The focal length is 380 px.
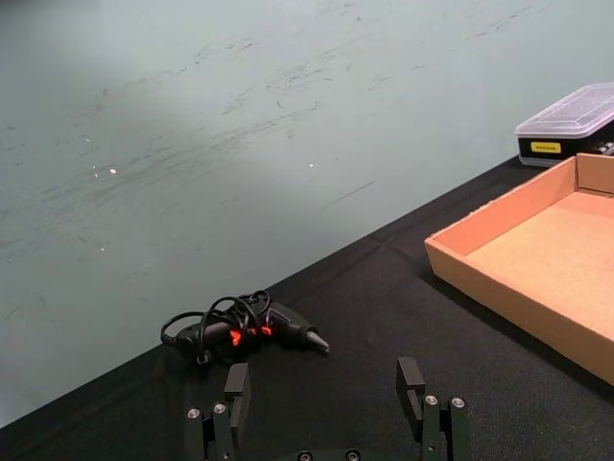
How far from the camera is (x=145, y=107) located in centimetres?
60.6

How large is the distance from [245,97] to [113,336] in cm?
50.1

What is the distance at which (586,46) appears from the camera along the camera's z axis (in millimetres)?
831

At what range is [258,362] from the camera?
1.141 feet

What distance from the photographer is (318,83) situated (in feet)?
2.223

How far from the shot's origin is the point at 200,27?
1.958 feet

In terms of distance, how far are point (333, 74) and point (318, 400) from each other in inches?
22.29

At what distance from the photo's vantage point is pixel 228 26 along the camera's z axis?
608mm

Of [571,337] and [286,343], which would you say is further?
[286,343]

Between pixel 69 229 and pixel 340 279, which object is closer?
pixel 340 279

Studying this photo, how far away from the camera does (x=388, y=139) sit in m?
0.752

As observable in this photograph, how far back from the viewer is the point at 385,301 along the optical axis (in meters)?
0.361

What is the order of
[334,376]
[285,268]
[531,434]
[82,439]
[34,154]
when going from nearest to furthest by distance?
[531,434], [334,376], [82,439], [34,154], [285,268]

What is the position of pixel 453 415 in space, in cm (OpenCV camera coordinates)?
(5.1, 6.7, 13.2)

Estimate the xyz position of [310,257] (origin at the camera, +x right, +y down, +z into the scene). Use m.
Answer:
(0.004, 0.068, 0.778)

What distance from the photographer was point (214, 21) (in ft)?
1.967

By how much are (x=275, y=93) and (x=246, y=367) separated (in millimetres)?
576

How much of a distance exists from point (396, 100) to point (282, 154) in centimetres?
24.9

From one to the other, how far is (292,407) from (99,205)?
0.509 metres

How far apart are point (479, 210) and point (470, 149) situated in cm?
51.3

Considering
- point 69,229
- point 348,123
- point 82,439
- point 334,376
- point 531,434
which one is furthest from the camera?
point 348,123

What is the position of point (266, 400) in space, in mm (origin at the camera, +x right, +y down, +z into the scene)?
(-34, 142, 305)

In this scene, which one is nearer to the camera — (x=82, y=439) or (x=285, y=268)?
(x=82, y=439)
